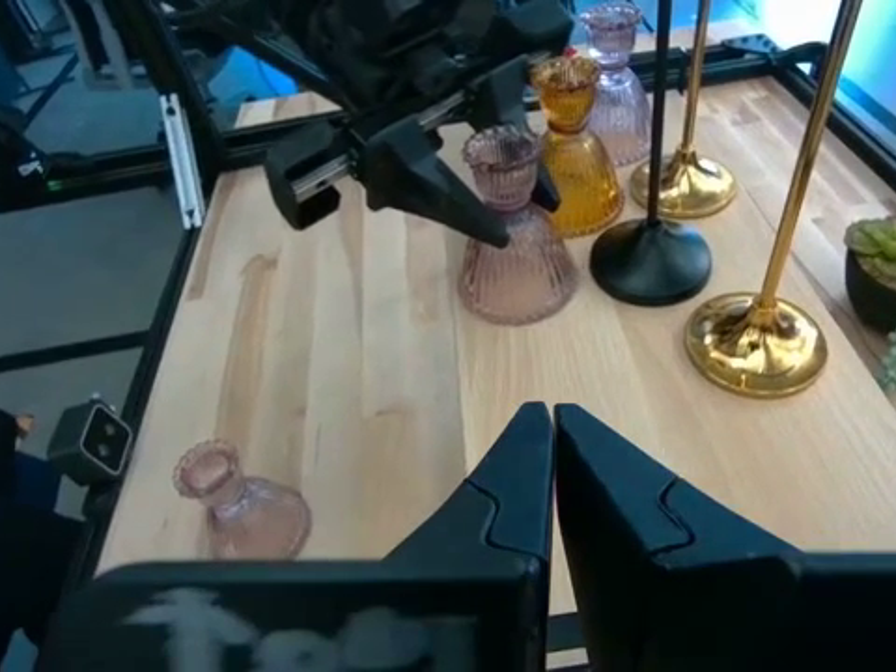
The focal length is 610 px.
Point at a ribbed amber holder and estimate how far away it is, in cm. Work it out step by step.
Location: (575, 159)
Edge pixels: (560, 59), (592, 231)
Size in pixels = sqrt((592 - 560)^2 + (231 - 59)^2) = 175 px
Actual size ≈ 10.2 cm
Distance = focal length * actual size / size in pixels = 610 * 10.2 / 175 = 35.6 cm
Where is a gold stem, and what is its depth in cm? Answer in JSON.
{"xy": [816, 120], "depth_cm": 21.6}
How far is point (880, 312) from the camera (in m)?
0.456
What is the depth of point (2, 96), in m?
2.975
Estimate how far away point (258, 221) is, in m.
0.685
